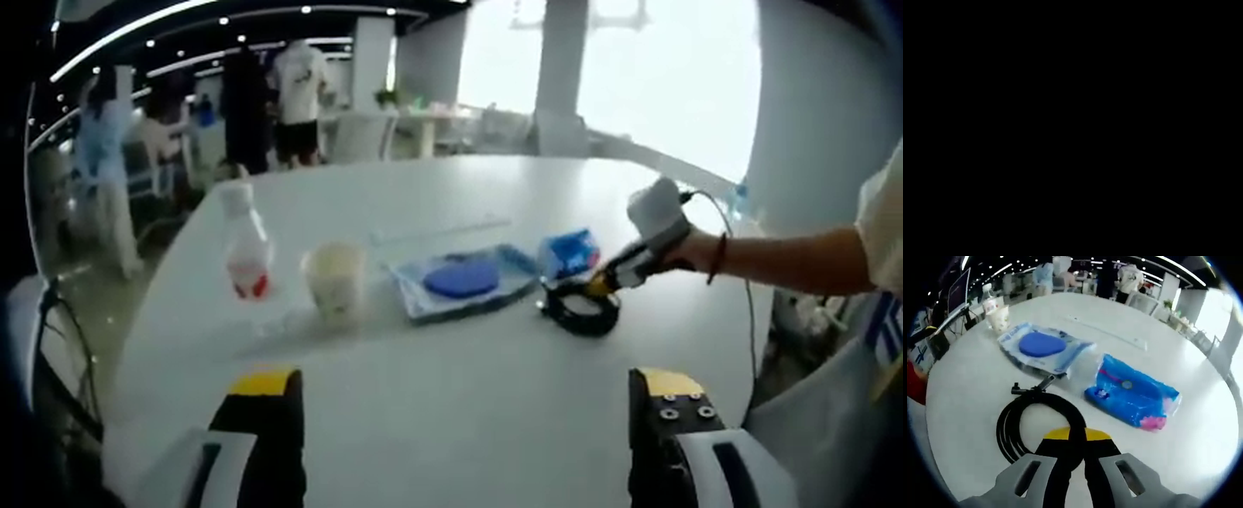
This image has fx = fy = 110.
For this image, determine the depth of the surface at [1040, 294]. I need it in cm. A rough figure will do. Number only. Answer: 190
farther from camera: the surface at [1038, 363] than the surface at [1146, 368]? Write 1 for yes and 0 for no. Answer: 0
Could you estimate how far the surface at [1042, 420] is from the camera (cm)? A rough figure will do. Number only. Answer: 13
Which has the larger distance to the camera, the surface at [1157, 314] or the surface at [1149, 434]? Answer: surface at [1157, 314]
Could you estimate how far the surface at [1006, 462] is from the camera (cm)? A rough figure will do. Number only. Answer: 9
